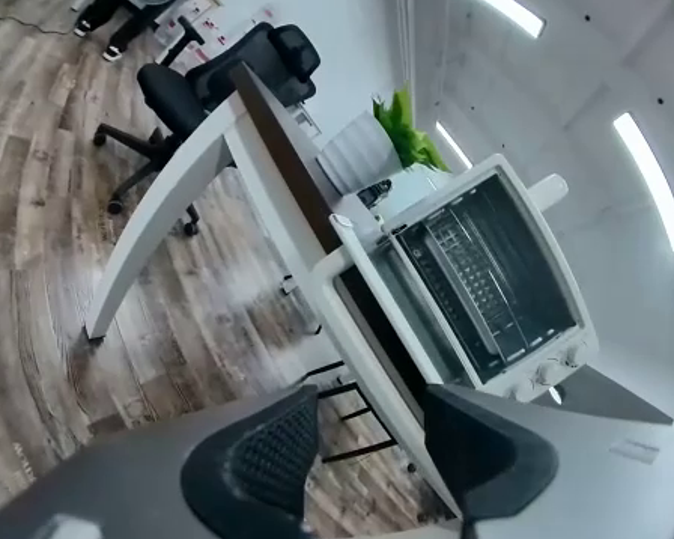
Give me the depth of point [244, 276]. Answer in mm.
1261 mm, roughly.

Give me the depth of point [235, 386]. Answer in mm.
Close to 822 mm.

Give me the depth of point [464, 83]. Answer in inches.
It's roughly 124.7 in from the lens.

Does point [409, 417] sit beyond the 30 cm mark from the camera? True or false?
False.

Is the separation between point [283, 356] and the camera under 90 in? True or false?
True.

